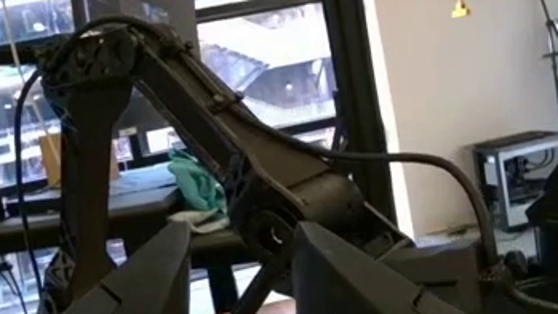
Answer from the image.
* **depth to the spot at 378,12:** 3.04 m.
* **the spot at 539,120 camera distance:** 3.32 m.
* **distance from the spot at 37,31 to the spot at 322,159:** 3.05 m.
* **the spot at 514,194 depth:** 3.26 m.
